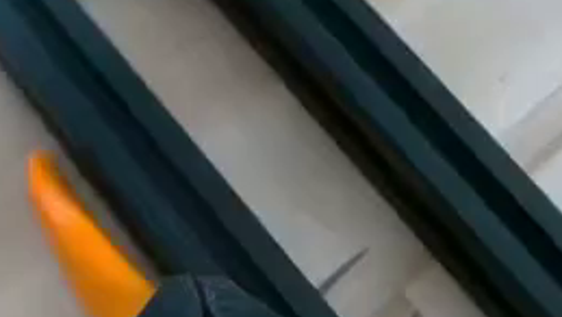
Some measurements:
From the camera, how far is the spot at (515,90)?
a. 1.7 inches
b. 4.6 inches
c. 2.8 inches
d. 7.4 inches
d
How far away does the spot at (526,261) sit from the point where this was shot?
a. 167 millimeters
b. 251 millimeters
a
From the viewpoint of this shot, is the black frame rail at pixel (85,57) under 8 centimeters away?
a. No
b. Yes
a
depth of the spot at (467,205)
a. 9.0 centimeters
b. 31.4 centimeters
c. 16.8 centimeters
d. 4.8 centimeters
c
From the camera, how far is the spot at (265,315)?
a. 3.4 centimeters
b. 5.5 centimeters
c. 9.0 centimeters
c
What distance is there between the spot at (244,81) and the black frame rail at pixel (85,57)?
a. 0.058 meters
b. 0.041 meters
b
